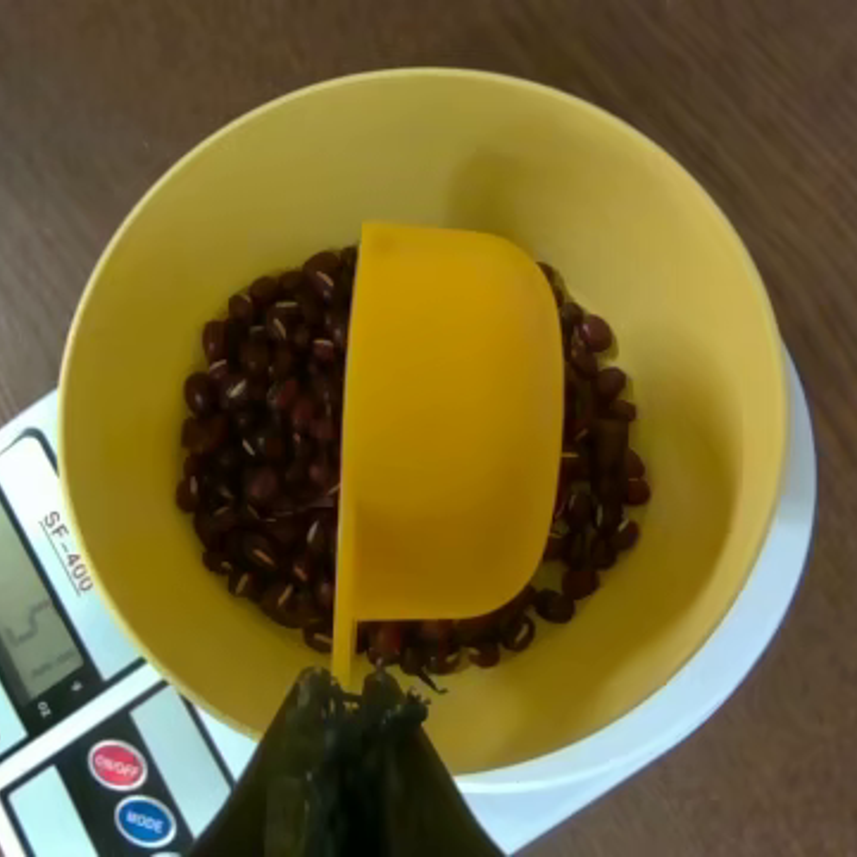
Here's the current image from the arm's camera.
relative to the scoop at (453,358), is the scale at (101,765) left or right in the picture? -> left
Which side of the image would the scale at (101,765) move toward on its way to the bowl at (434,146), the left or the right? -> right
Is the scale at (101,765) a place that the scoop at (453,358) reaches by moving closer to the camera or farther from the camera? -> farther
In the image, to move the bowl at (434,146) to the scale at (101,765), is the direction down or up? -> down
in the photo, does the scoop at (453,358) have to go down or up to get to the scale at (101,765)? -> down
